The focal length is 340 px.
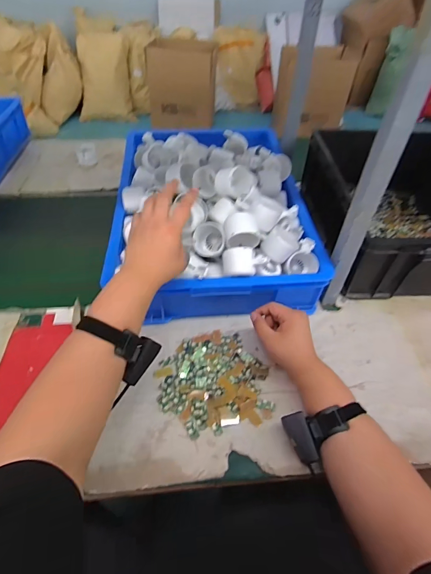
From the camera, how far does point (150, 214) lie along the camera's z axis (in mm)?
533

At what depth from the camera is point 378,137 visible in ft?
1.548

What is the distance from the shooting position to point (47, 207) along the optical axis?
987 mm

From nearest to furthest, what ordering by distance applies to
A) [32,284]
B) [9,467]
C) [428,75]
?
[9,467], [428,75], [32,284]

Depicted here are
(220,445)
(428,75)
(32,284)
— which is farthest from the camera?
(32,284)

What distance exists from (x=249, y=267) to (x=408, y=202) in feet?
2.276

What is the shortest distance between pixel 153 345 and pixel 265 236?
0.291 meters

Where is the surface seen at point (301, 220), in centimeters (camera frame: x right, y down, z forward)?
(18.3, -14.2, 72.6)

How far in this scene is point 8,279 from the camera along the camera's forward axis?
1012 millimetres

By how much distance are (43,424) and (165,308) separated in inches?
13.26

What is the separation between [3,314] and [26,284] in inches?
15.17

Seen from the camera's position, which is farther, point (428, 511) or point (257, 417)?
point (257, 417)

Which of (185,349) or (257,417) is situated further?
(185,349)

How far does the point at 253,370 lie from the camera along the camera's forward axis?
1.982ft

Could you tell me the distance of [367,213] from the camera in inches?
21.40

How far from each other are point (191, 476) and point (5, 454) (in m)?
0.264

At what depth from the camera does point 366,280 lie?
0.708 metres

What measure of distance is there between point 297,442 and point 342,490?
0.080 metres

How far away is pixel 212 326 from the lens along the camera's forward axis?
26.99 inches

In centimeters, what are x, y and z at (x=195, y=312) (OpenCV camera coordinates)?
(-4.0, 5.0, 68.3)

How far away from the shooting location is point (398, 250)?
630mm

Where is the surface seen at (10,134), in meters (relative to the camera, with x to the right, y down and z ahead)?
(-0.640, -0.477, 1.067)

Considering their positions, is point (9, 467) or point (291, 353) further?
point (291, 353)
